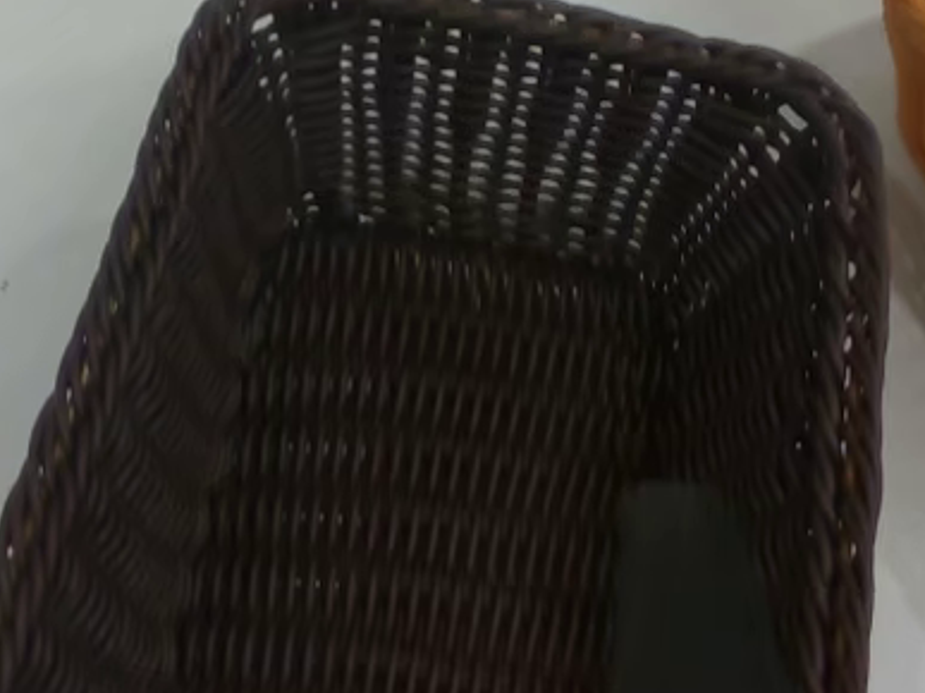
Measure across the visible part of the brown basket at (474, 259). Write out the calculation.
Actual size ≈ 21.0 cm
Opposite edges: (56, 388), (878, 422)
Apparent size = √((878 − 56)² + (422 − 388)²) = 823 px
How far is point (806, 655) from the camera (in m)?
0.348
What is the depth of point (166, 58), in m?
0.562
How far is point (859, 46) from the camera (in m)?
0.579
